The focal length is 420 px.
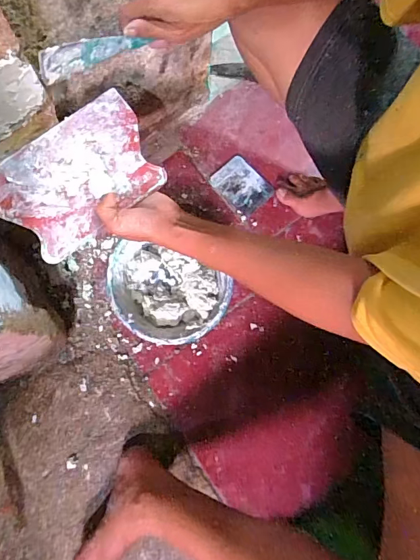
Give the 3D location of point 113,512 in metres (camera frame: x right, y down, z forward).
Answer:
(-0.135, 0.309, 0.607)

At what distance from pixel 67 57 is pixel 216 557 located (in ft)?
1.842

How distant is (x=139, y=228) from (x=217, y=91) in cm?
47.5

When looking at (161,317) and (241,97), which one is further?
(241,97)

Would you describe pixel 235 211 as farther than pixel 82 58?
Yes

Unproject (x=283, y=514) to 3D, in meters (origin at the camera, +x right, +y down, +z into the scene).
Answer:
(0.100, 0.327, 0.664)

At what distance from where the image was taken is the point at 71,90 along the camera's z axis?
52.3cm

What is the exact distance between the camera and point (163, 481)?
23.52 inches

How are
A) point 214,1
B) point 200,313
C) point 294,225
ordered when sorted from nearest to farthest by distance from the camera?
point 214,1, point 200,313, point 294,225

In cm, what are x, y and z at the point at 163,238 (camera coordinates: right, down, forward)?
(-5.4, -5.1, 46.7)

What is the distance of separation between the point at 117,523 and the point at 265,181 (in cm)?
58.1

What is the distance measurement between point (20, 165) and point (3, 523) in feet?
1.880

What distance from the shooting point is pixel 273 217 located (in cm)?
75.8

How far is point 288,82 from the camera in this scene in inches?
20.28

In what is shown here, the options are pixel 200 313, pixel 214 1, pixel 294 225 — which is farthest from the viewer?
pixel 294 225

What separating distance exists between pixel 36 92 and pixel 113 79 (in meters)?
0.173

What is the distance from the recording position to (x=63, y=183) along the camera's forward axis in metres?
0.480

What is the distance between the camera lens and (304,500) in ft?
2.193

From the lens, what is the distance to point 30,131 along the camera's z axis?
0.465 m

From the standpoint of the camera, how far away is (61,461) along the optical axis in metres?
0.687

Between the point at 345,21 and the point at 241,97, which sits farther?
the point at 241,97

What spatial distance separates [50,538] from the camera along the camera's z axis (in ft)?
2.231

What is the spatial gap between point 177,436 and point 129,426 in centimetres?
7.7
